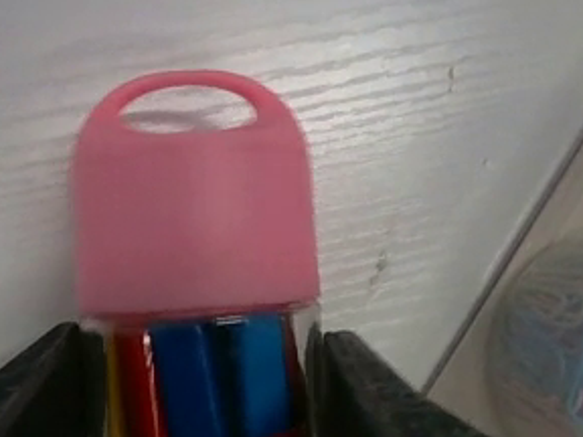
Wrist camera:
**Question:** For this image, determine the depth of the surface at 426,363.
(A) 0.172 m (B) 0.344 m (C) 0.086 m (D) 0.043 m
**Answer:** A

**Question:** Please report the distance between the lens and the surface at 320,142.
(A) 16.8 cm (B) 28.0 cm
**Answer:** A

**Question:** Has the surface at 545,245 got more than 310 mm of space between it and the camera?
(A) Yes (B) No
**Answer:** B

